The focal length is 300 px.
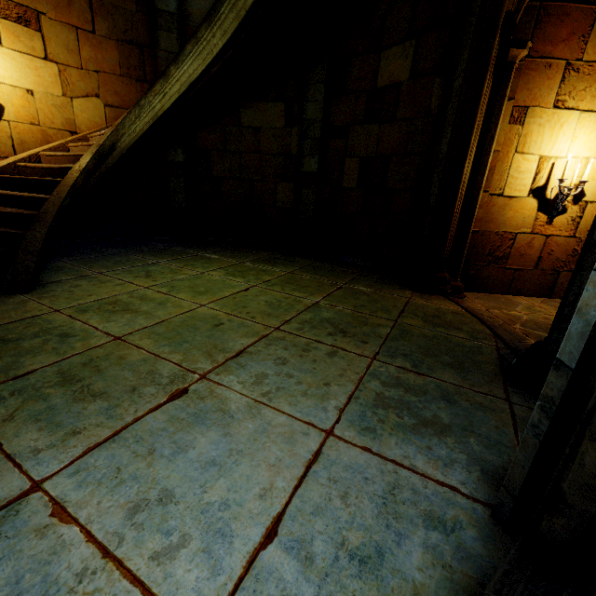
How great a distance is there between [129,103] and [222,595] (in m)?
8.65

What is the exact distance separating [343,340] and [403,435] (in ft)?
4.39

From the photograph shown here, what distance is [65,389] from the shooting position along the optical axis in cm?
217

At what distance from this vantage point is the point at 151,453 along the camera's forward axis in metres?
1.72

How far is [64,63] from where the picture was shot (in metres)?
5.94

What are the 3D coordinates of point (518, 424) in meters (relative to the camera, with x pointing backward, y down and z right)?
(-2.19, 0.93, 1.62)

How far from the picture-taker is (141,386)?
2.26 metres

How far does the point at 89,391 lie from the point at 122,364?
37 centimetres

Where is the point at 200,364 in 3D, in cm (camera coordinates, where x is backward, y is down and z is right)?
(-260, 58, -85)

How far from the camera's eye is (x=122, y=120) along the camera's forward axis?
4.69 m

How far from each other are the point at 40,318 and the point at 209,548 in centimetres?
313

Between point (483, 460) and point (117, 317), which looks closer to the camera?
point (483, 460)

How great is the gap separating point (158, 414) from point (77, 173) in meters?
4.27

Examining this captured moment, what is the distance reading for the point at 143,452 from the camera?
5.65 feet

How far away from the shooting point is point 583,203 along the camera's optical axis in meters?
5.05

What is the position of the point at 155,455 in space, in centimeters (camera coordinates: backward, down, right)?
(-171, 90, -82)

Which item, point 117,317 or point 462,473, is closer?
point 462,473

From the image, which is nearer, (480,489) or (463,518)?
(463,518)

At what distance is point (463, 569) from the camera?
1290 mm

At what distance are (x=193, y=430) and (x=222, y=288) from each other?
2.89m

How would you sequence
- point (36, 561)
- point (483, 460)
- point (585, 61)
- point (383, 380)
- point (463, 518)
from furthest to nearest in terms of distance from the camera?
1. point (585, 61)
2. point (383, 380)
3. point (483, 460)
4. point (463, 518)
5. point (36, 561)

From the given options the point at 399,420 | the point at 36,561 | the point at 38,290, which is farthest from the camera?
the point at 38,290

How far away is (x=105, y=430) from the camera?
72.7 inches
